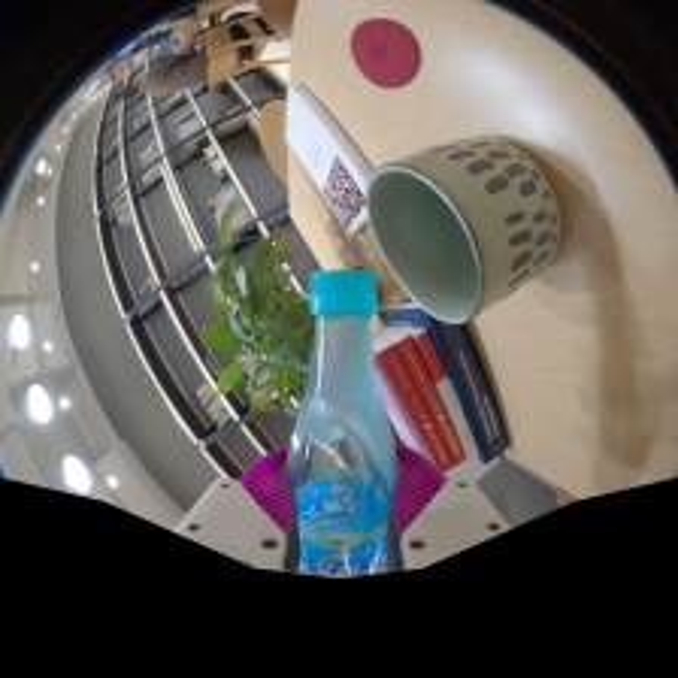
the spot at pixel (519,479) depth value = 162 centimetres.
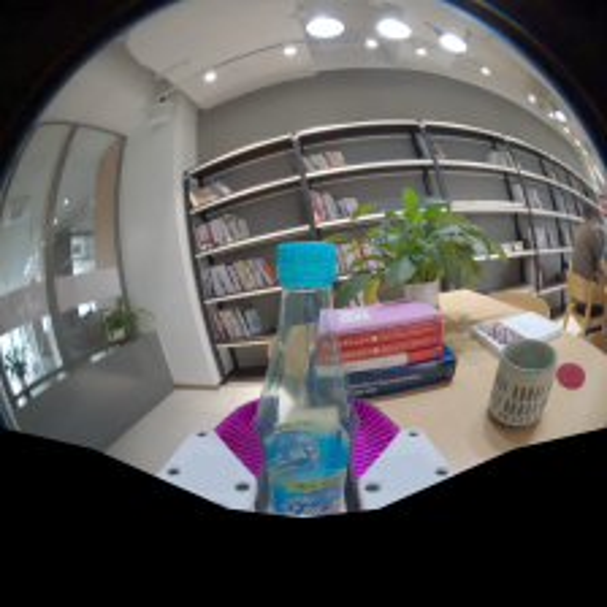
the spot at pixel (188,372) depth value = 205 centimetres.
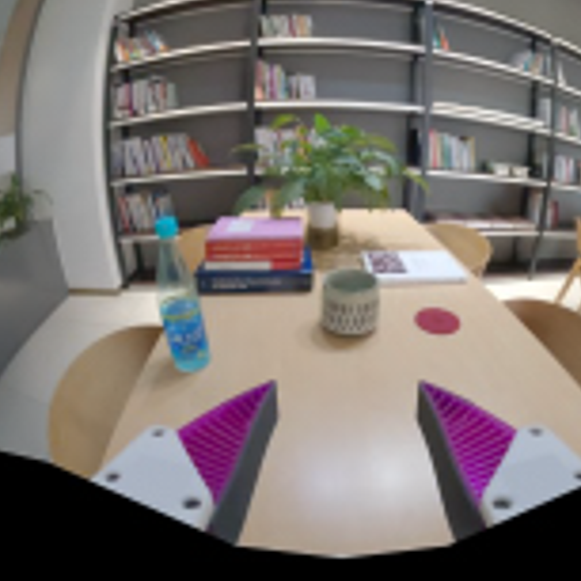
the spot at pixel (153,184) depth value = 229 centimetres.
